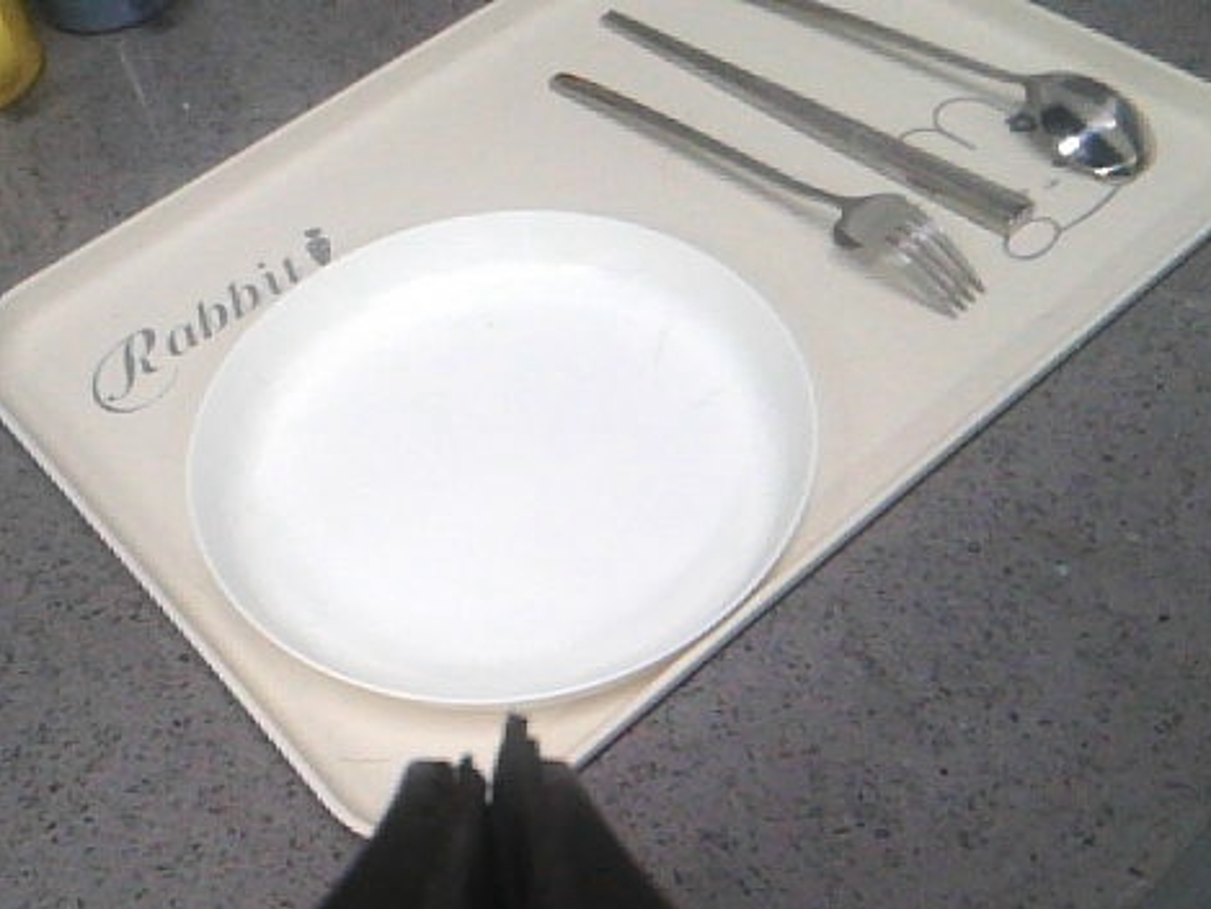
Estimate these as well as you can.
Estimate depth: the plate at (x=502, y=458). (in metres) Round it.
around 0.38 metres

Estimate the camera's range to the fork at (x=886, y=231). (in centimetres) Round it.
around 42 centimetres

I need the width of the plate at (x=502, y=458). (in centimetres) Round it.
around 18 centimetres

